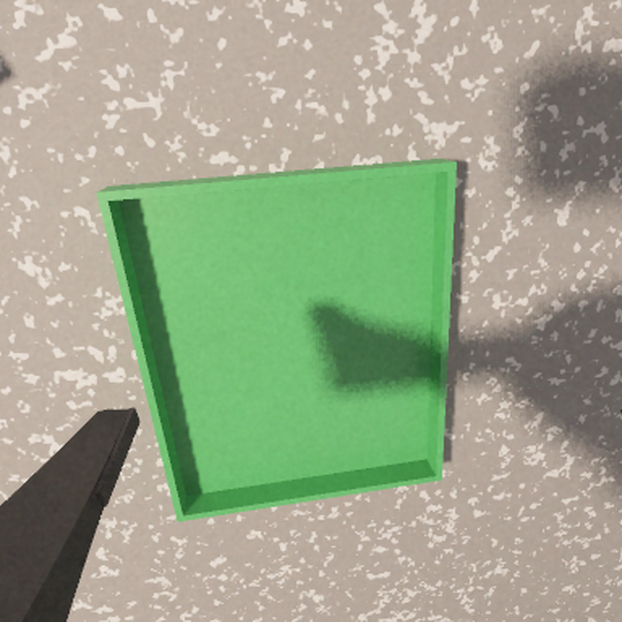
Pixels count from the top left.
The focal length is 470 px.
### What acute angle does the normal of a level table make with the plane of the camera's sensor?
67°

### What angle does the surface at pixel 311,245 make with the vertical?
90°

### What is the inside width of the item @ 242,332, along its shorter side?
0.12 m

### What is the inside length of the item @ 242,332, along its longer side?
0.14 m

